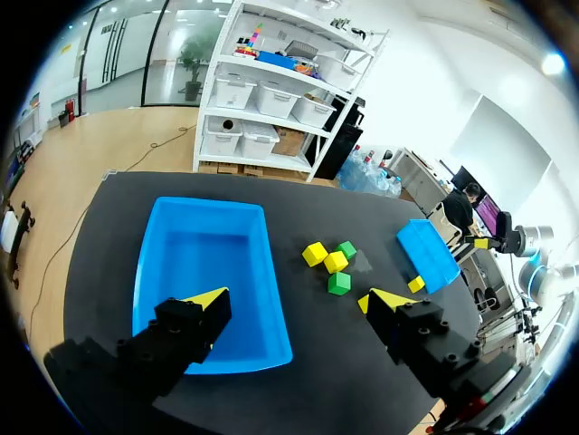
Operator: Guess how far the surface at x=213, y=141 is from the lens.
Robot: 1.27 m
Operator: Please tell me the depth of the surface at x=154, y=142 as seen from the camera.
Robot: 1.38 m
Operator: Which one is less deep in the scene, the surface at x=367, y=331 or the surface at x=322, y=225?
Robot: The surface at x=367, y=331
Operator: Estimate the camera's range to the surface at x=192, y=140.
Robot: 1.62 m
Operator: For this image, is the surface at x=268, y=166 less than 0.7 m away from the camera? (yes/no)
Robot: No
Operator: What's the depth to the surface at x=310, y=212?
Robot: 0.45 m
